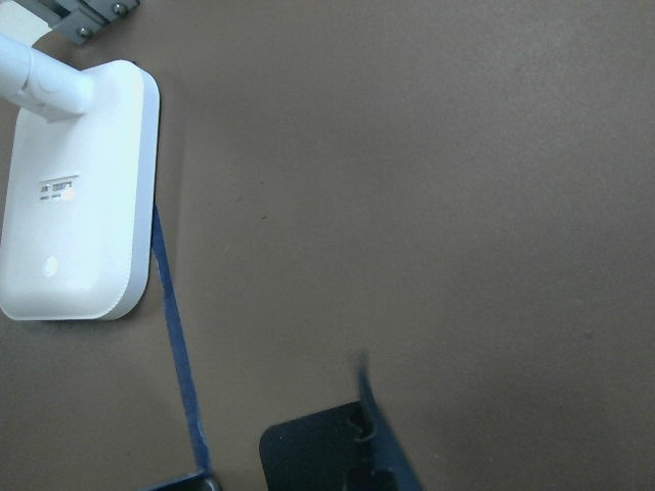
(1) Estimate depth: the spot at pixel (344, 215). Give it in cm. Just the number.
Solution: 25.1
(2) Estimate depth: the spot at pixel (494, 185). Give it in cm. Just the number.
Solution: 22.4
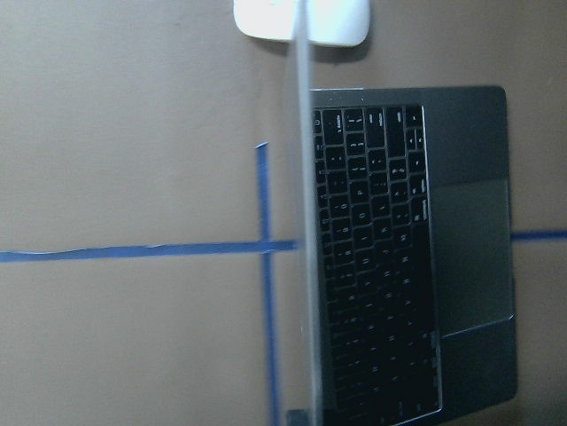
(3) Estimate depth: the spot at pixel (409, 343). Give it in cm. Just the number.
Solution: 36.3
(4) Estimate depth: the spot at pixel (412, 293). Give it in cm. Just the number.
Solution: 36.1
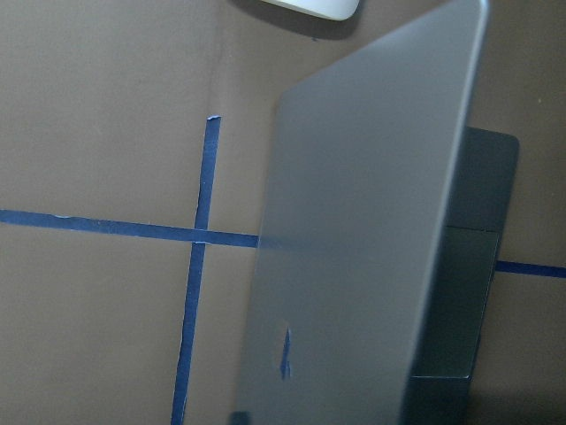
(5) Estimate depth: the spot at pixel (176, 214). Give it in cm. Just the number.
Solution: 30.2
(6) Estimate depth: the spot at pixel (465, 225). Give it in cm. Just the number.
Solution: 34.8
